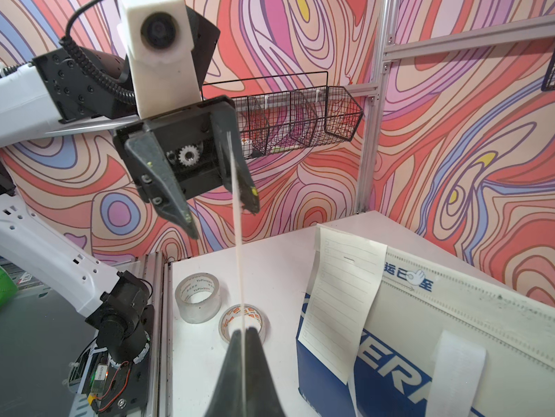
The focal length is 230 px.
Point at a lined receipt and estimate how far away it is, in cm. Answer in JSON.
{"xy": [352, 256], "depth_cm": 26.1}
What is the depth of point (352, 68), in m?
0.692
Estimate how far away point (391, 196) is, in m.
0.768
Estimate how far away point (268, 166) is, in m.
0.730
